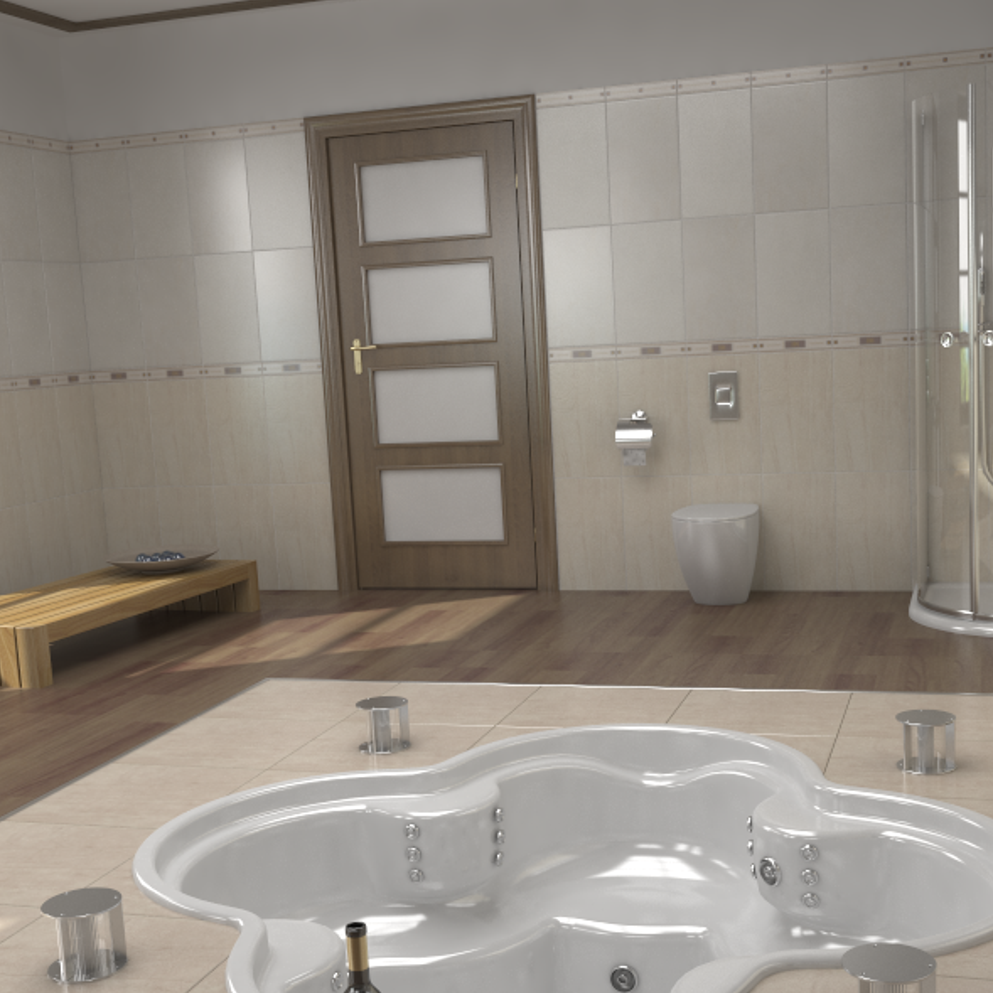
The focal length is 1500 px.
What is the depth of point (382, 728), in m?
4.21
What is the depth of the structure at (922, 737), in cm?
382.9
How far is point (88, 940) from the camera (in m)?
2.80
